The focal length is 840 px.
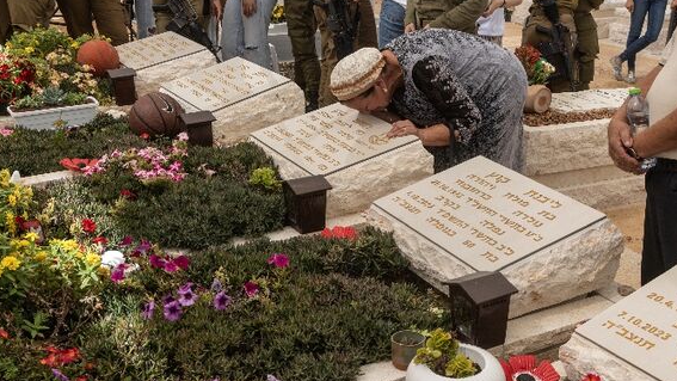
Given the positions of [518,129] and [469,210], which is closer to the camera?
[469,210]

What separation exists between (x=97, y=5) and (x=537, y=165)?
197 inches

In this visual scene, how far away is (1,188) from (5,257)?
3.80ft

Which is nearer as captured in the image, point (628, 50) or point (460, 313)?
point (460, 313)

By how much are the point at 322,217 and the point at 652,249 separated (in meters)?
1.88

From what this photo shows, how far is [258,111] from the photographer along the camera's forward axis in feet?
21.6

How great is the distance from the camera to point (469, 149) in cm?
515

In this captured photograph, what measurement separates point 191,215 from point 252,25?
3.86m

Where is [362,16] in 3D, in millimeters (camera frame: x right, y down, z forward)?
(214, -1551, 7476)

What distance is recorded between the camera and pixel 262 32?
8.24 m

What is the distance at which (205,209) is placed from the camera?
15.7 ft

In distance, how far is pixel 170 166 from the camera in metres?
5.49

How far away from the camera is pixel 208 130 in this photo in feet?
20.2

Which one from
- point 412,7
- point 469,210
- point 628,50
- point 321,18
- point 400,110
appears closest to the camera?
point 469,210

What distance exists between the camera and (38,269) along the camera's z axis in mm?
3704

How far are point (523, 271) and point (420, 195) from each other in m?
0.92

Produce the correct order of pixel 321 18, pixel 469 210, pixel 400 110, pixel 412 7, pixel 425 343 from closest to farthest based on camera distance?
pixel 425 343 → pixel 469 210 → pixel 400 110 → pixel 412 7 → pixel 321 18

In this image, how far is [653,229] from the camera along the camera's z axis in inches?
143

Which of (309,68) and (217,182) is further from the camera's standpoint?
(309,68)

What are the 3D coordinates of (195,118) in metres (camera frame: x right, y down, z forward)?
(-1.03, -0.52, 6.09)

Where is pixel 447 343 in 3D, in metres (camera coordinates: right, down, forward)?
(0.41, 0.58, 3.18)

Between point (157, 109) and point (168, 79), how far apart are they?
5.31ft

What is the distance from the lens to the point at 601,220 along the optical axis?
4056mm
